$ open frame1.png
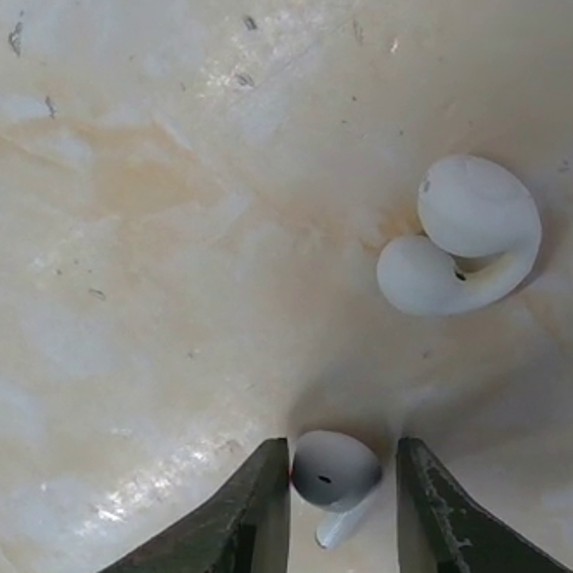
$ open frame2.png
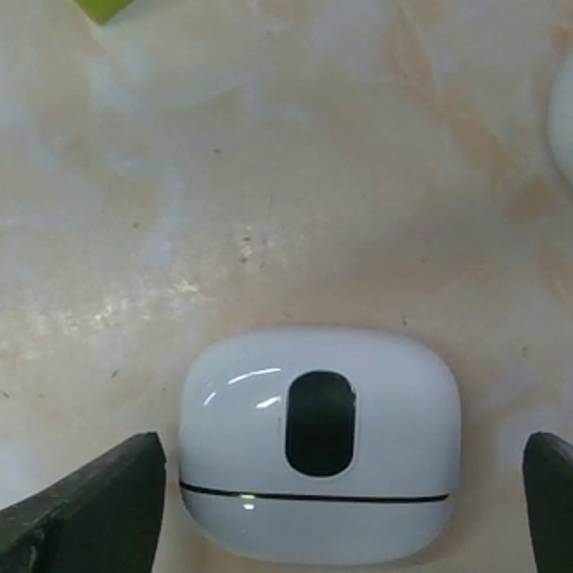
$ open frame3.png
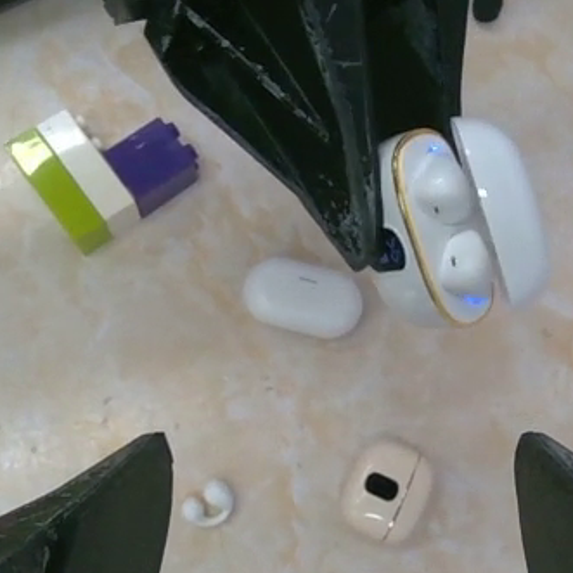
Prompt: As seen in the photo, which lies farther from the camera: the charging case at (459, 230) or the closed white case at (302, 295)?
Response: closed white case

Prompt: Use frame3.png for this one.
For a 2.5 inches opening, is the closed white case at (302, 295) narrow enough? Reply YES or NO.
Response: YES.

